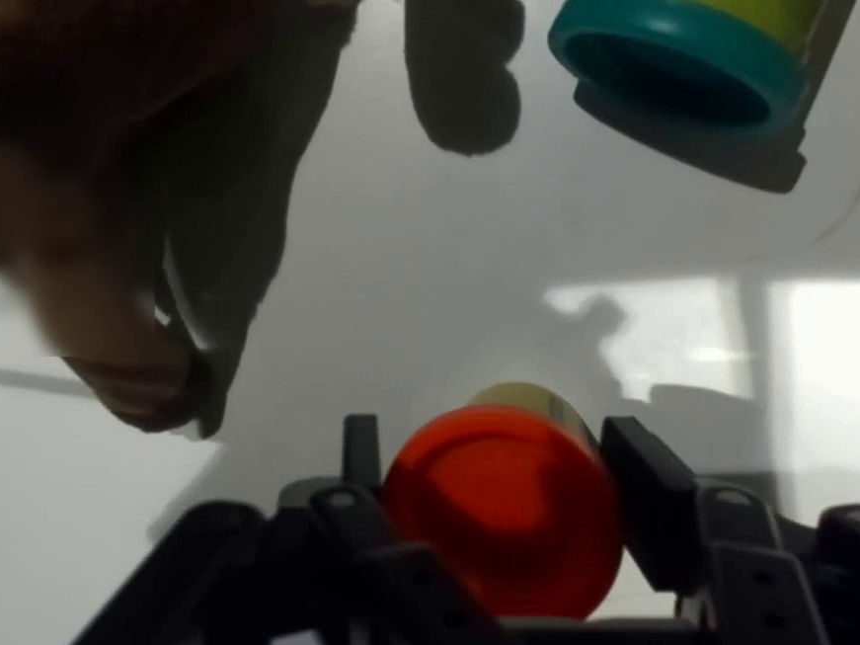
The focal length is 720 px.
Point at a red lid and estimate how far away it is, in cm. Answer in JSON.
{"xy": [500, 490], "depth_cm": 14.3}
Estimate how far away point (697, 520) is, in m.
0.119
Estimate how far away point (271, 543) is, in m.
0.118
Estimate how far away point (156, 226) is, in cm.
22.6
